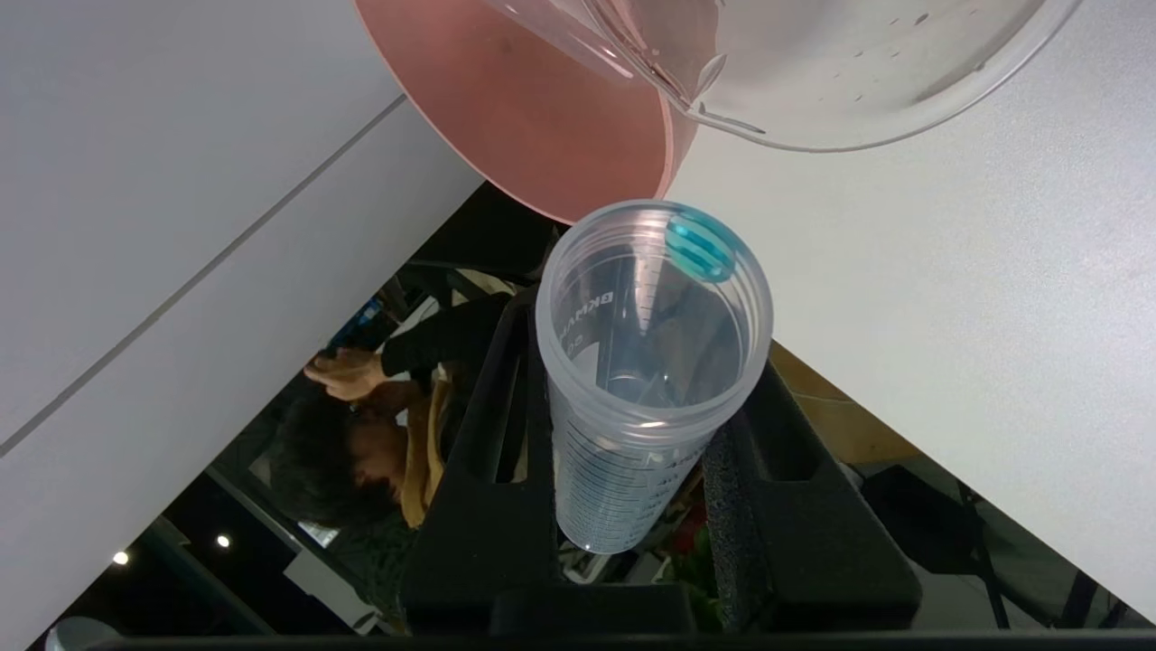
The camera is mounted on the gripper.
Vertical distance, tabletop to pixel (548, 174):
6.4 cm.
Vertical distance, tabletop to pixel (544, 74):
3.1 cm.
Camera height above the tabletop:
18.8 cm.
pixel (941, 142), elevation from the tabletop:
0.0 cm.
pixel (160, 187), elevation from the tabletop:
17.7 cm.
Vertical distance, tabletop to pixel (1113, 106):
0.0 cm.
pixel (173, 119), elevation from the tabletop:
15.0 cm.
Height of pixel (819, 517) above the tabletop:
16.5 cm.
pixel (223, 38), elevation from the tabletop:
11.0 cm.
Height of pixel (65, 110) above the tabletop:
18.0 cm.
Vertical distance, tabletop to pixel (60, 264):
23.3 cm.
